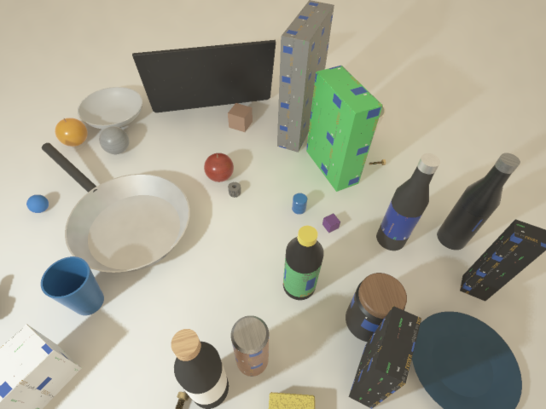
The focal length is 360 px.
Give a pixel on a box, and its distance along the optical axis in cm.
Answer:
(386, 358), 44.7 cm

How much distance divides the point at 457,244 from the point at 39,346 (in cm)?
74.3

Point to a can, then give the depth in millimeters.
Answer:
(251, 345), 492 millimeters

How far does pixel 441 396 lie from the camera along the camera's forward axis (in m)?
0.57

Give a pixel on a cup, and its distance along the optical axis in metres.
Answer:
(70, 280), 0.639 metres

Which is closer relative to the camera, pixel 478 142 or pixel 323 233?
pixel 323 233

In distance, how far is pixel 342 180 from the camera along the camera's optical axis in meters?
0.81

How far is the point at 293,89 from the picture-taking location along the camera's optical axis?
30.63 inches

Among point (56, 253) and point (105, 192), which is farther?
point (105, 192)

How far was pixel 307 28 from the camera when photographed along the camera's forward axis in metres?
0.72

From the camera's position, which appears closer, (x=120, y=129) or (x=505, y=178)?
(x=505, y=178)

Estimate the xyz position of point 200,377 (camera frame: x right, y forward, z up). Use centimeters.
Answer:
(-8.8, 44.4, -21.1)

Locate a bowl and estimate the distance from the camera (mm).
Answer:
[110, 107], 1001 mm

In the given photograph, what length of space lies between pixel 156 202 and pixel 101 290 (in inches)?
8.82

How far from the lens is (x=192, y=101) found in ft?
3.23

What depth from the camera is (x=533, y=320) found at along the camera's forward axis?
25.90 inches

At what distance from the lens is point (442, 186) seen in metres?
0.85

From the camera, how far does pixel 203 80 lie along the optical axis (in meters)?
0.92

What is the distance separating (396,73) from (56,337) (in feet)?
3.64

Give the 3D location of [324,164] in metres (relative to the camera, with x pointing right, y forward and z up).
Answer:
(0.120, 0.845, 0.092)

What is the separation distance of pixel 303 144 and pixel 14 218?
0.67 meters
